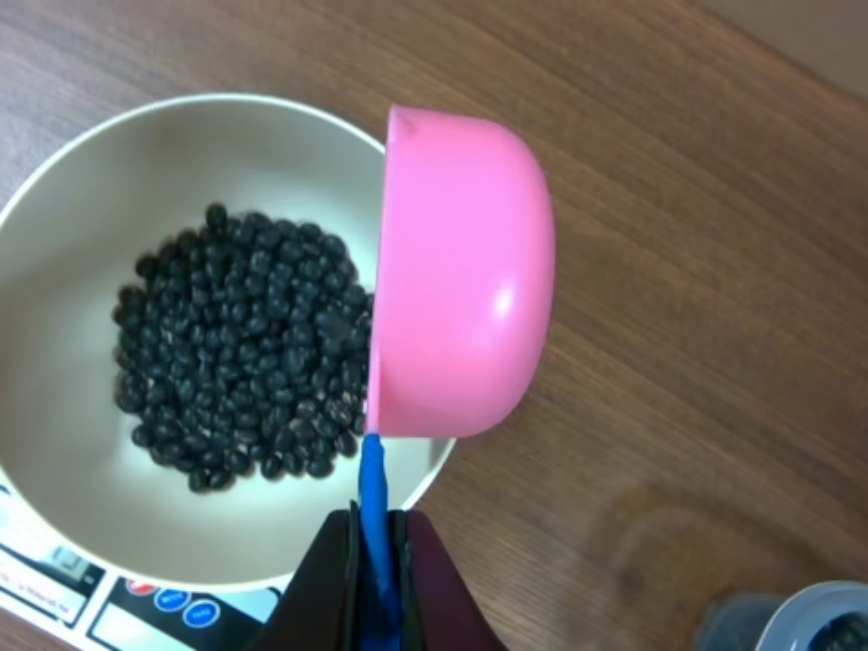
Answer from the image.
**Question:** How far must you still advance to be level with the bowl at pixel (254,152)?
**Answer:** about 17.2 cm

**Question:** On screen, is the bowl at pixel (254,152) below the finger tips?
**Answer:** no

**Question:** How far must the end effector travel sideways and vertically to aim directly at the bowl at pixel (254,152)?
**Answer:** 5.2 cm to the left; 3.6 cm up

